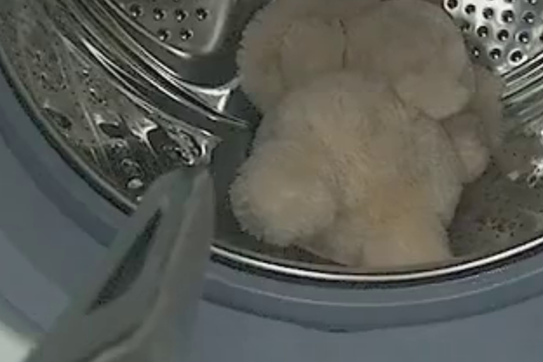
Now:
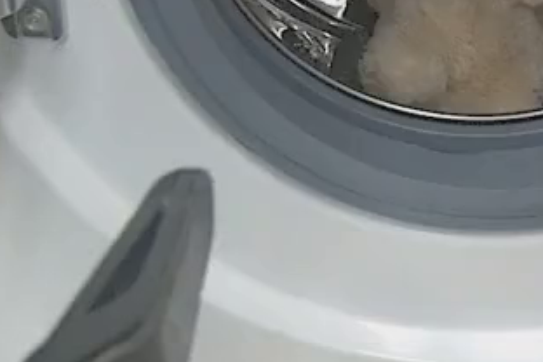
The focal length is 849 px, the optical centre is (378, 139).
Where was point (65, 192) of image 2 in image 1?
out of view
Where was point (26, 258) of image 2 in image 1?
out of view
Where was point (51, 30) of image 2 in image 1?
out of view
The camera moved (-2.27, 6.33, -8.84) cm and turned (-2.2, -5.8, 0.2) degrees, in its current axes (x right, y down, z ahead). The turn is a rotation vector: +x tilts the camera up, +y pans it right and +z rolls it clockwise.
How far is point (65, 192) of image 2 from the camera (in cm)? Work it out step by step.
Same point in image 1: out of view, so can't triangulate
Depth by eye ≈ 40.8 cm
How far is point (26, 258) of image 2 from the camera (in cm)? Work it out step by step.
Same point in image 1: out of view, so can't triangulate
Depth by eye ≈ 43.0 cm
